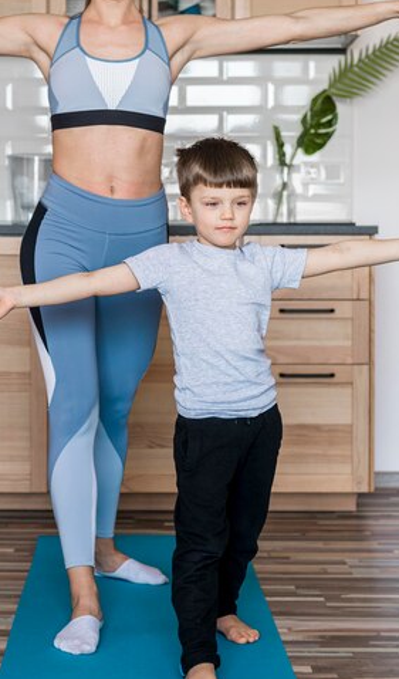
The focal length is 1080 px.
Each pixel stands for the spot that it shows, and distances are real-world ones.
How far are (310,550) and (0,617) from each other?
0.94 m

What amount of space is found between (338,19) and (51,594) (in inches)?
57.7

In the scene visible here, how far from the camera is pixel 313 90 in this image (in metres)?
3.87

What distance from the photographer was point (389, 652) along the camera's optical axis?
2230 millimetres

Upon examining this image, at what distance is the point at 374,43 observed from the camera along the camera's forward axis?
381 cm

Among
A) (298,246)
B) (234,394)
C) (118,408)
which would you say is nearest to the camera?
(234,394)

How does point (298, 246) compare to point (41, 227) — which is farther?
point (298, 246)

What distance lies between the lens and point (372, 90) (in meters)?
3.81

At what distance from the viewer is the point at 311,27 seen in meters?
2.36

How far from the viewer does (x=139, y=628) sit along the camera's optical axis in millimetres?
2329

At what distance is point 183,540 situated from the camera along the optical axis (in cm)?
202

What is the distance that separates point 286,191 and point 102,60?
169cm

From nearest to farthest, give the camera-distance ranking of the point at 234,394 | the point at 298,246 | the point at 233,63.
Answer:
the point at 234,394
the point at 298,246
the point at 233,63

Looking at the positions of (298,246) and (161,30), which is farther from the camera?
(298,246)

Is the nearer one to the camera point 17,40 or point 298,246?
point 17,40

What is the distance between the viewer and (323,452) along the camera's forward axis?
3.37m

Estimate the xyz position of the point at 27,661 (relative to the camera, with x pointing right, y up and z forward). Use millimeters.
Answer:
(-337, -630, 2135)

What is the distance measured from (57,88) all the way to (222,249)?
56 cm

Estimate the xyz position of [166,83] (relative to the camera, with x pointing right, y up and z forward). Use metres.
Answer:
(-0.07, 0.56, 2.33)

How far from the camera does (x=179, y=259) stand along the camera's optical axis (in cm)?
202

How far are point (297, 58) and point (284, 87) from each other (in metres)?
0.11

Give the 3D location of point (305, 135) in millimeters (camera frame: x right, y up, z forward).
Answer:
(369, 706, 3716)

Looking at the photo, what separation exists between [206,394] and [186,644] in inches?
18.2
